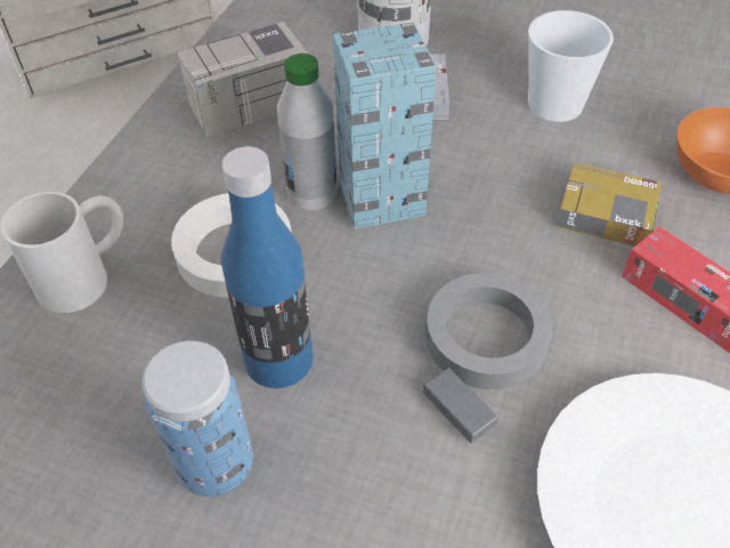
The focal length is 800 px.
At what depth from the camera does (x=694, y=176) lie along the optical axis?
79.8 centimetres

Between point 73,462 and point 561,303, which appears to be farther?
point 561,303

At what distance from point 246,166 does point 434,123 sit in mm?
419

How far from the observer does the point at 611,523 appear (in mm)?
594

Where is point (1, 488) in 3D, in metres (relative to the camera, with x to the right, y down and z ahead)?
(-0.284, 0.167, 0.621)

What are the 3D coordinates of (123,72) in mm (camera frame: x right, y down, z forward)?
(-718, -599, 2367)

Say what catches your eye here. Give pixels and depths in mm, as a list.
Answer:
- jar (199, 417): 523 mm
- box (609, 204): 771 mm
- bottle (307, 135): 732 mm

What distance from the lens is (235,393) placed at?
549 mm

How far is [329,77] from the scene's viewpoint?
0.947 metres

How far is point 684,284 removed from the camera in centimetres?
69.1

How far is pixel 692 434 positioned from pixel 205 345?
1.285 ft

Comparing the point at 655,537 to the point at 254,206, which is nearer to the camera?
the point at 254,206

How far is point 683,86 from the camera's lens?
0.929 metres

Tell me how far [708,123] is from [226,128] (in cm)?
51.9

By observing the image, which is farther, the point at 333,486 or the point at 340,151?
the point at 340,151

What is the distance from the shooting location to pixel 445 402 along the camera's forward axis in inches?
25.53

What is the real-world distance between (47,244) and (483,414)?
385 mm

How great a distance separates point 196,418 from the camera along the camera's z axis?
20.61 inches
